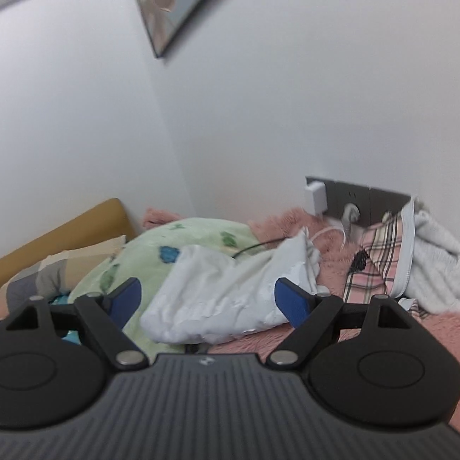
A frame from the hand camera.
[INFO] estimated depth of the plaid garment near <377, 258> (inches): 11.0
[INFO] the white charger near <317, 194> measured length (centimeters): 7.2
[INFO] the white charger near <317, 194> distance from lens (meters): 0.499
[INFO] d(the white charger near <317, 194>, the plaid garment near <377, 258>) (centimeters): 24.1
